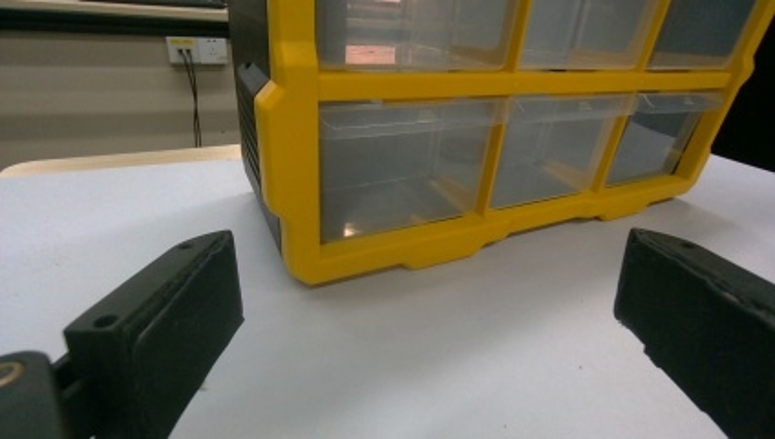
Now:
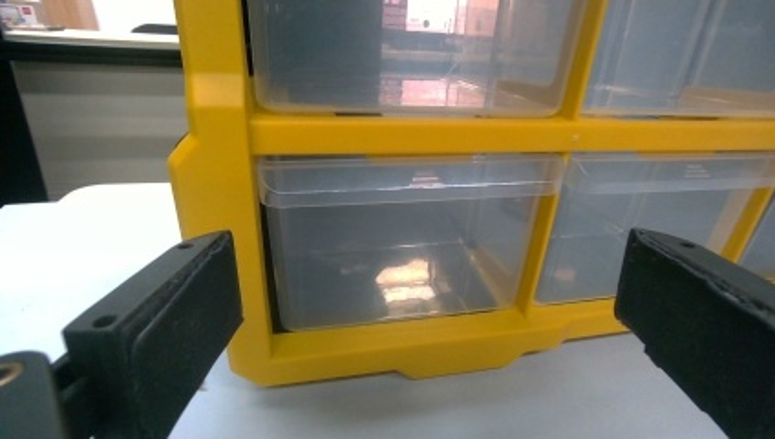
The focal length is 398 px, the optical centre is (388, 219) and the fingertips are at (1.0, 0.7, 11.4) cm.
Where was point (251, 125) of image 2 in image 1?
[319, 79]
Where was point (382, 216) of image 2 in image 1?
[382, 154]
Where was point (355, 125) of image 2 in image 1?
[382, 78]
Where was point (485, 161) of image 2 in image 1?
[461, 103]
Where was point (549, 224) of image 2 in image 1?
[499, 146]
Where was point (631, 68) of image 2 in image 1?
[535, 35]
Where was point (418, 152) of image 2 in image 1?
[420, 97]
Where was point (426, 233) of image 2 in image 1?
[403, 170]
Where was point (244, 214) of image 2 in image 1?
[311, 144]
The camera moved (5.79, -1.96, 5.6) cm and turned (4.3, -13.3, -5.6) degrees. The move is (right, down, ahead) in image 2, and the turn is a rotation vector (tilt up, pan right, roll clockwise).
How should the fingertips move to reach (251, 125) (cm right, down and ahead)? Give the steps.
In image 1: (319, 79)
Lens distortion: small
With the camera's turn undone = (319, 79) rotated by (-4.3, 13.3, 5.6) degrees = (425, 112)
Parallax in x = 425 - 251 = 174 px
Pixels from centre = 425 - 388 = 37 px
Depth = (focal length × move right - pixels from centre × move ahead) / parallax = (398 × 5.79 - 37 × 5.6) / 174 = (2304.42 - 207.2) / 174 = 2097.22 / 174 = 12.1 cm
Right of the camera = (x - centre x) × depth / focal length = (251 - 388) × 12.1 / 398 = -4.2 cm
Down from the camera = (y - centre y) × depth / focal length = (125 - 219) × 12.1 / 398 = -2.9 cm
From the fingertips = (right, down, depth) - fingertips = (-4.2, -2.9, 12.1) - (1.0, 0.7, 11.4) = (-5.2, -3.6, 0.7) cm
Between the fingers? no
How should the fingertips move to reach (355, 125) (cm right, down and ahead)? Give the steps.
In image 1: (382, 78)
Lens distortion: small
With the camera's turn undone = (382, 78) rotated by (-4.3, 13.3, 5.6) degrees = (487, 112)
Parallax in x = 487 - 355 = 132 px
Pixels from centre = 487 - 388 = 99 px
Depth = (focal length × move right - pixels from centre × move ahead) / parallax = (398 × 5.79 - 99 × 5.6) / 132 = (2304.42 - 554.4) / 132 = 1750.02 / 132 = 13.3 cm
Right of the camera = (x - centre x) × depth / focal length = (355 - 388) × 13.3 / 398 = -1.1 cm
Down from the camera = (y - centre y) × depth / focal length = (125 - 219) × 13.3 / 398 = -3.1 cm
From the fingertips = (right, down, depth) - fingertips = (-1.1, -3.1, 13.3) - (1.0, 0.7, 11.4) = (-2.1, -3.8, 1.9) cm
Between the fingers? no
